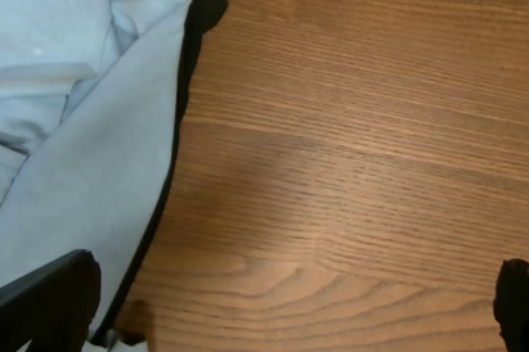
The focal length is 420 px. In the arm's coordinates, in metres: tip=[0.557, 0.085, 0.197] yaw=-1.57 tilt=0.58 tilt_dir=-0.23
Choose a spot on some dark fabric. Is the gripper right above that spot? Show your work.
Dark fabric: at (209, 5)
Spot straight below the gripper: (255, 204)
Gap right in the picture ≈ -0.036 m
Gap up in the picture ≈ 0.137 m
Picture right, in the arm's axes = (cos(yaw), sin(yaw)) = (cos(-1.57), sin(-1.57)) = (0.001, -1.000)
Picture up, in the arm's axes = (-sin(yaw), cos(yaw)) = (1.000, 0.001)
Move = gap right · picture right + gap up · picture up = -0.036 · (0.001, -1.000) + 0.137 · (1.000, 0.001) = (0.137, 0.036) m
Target = tip + move = (0.557, 0.085) + (0.137, 0.036) = (0.694, 0.121) m
Distance to move = √(0.137² + 0.036²) = 0.142 m
Lined up (within 0.02 m)? 0.142 ≥ 0.02, so no
